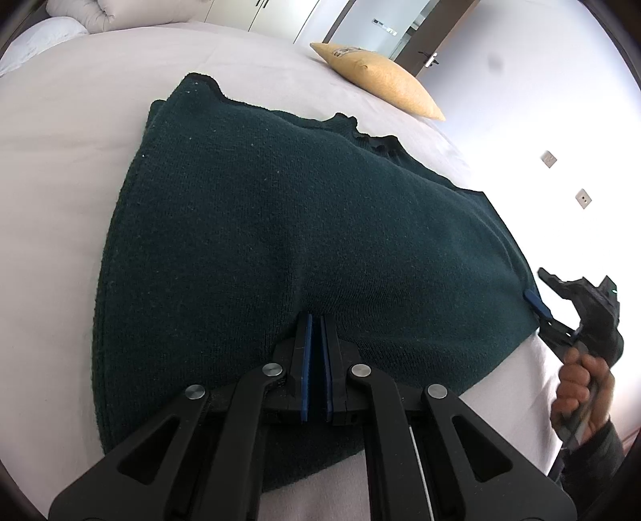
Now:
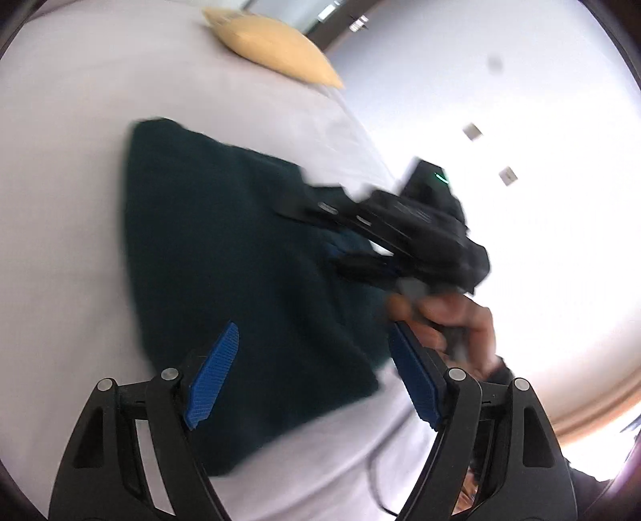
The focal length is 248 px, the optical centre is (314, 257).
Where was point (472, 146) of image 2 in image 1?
[550, 174]
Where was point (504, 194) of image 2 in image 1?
[582, 217]
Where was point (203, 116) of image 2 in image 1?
[370, 125]
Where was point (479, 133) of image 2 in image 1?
[554, 159]
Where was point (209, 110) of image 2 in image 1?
[371, 121]
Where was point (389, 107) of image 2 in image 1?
[473, 141]
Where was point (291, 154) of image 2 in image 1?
[437, 166]
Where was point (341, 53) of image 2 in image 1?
hidden
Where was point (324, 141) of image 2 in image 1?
[449, 162]
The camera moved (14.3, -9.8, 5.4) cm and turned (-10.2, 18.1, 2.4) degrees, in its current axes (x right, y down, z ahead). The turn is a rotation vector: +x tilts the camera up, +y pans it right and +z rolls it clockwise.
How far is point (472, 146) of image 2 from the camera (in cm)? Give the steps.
In image 1: (550, 174)
Lens distortion: too large to triangulate
Depth ≈ 123.7 cm
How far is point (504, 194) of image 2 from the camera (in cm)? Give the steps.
In image 1: (582, 217)
Lens distortion: too large to triangulate
Depth ≈ 115.2 cm
